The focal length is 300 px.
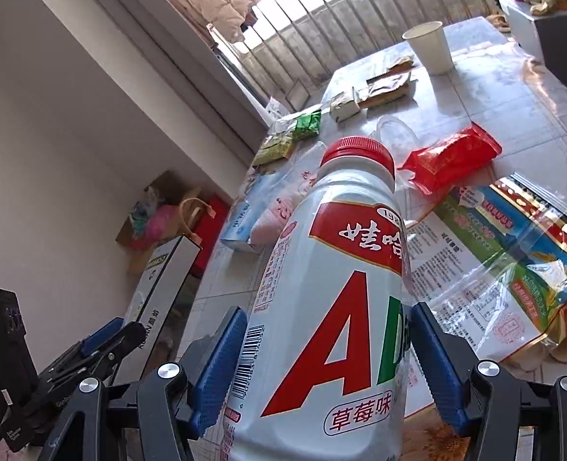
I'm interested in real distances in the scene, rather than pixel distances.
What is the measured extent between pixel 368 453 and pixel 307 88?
8.282 ft

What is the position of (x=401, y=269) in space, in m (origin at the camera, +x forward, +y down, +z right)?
(0.101, 0.014, 0.042)

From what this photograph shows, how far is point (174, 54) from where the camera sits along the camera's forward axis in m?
1.15

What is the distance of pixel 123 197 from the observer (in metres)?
1.54

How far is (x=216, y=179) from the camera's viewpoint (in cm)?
137.0

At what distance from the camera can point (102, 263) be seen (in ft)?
4.51

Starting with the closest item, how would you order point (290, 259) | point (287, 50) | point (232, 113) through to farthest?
point (290, 259), point (232, 113), point (287, 50)

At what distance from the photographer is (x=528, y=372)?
5.05 inches

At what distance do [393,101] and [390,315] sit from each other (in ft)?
1.53

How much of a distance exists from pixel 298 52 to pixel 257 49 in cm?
35.0

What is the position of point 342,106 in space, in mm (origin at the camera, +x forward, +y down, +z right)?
(498, -224, 101)

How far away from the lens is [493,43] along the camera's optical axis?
41.0 centimetres

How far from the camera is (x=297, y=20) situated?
1.85m

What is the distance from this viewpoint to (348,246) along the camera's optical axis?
3.97 inches

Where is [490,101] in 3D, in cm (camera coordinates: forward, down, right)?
(29.8, -17.7, 26.5)

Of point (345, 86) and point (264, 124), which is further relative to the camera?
point (264, 124)

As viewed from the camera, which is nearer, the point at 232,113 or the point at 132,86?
the point at 132,86

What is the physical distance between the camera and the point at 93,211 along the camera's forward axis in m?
1.40

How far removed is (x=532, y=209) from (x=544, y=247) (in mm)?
43

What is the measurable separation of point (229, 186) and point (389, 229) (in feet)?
4.47

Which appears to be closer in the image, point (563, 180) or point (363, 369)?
point (363, 369)

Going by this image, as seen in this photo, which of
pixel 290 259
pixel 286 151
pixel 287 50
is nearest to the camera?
pixel 290 259
